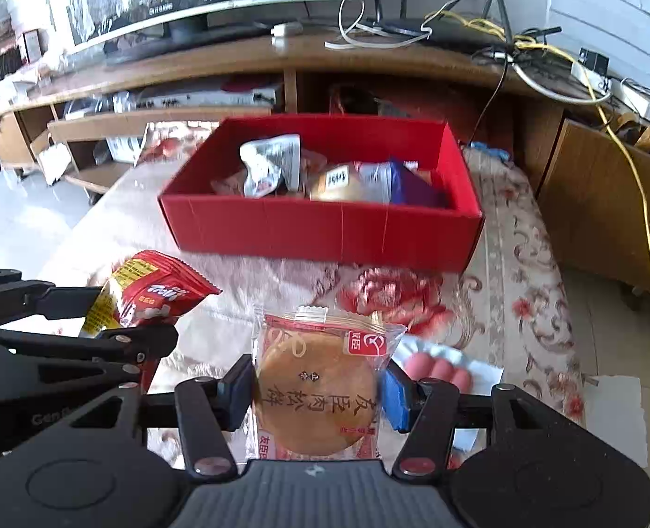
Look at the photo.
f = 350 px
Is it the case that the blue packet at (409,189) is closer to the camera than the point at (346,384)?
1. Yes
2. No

2.

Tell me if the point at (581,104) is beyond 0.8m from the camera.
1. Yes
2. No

2.

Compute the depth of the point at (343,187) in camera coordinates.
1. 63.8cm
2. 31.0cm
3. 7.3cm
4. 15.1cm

2.

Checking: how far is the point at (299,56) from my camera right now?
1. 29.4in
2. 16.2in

2.

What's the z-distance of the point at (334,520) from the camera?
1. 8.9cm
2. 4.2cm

2.

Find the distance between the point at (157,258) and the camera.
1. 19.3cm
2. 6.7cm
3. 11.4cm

1.

